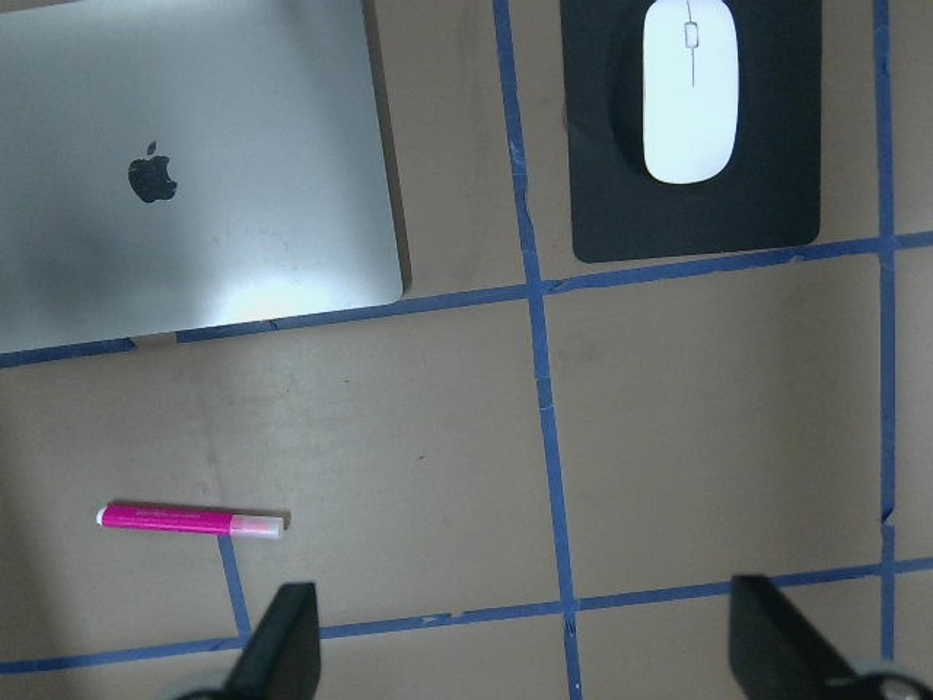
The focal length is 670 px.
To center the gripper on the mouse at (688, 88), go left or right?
Hmm, right.
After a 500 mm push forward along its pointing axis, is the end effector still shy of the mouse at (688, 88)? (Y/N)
N.
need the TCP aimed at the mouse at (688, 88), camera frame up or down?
Move the hand up.
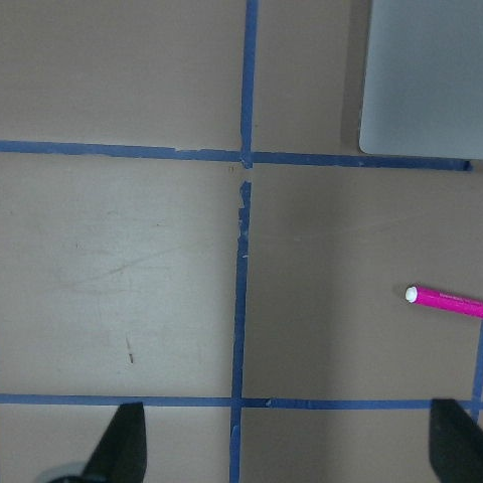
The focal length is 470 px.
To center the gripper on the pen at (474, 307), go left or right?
Hmm, right.
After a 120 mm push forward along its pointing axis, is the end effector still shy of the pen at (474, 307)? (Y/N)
Y.
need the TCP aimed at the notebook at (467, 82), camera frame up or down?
Move the hand up.
